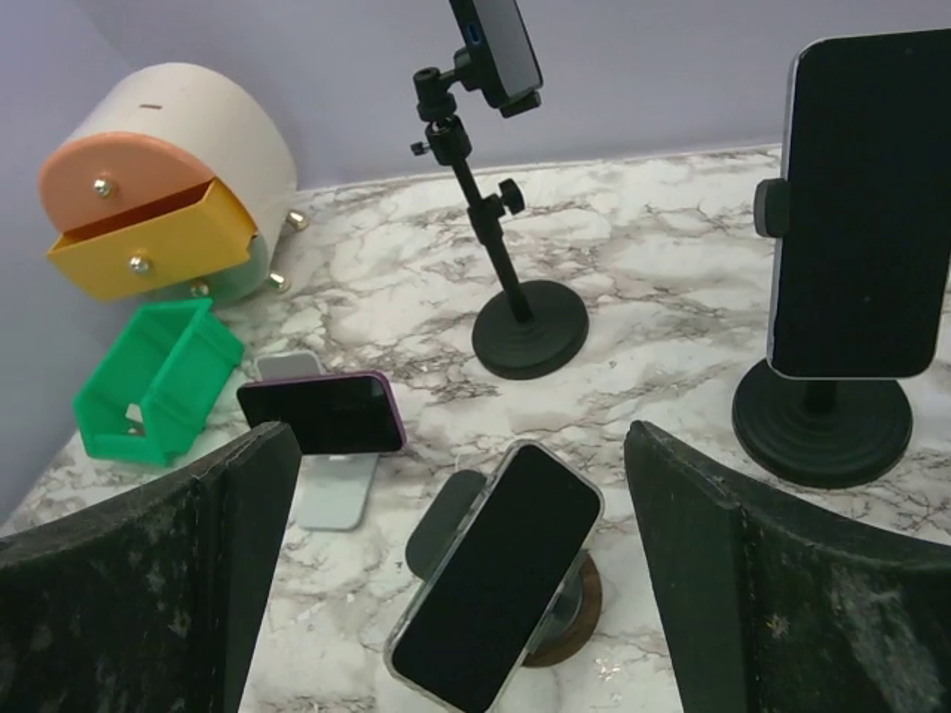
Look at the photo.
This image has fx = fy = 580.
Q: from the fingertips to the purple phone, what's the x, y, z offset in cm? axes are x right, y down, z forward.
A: [-10.8, 2.4, 32.0]
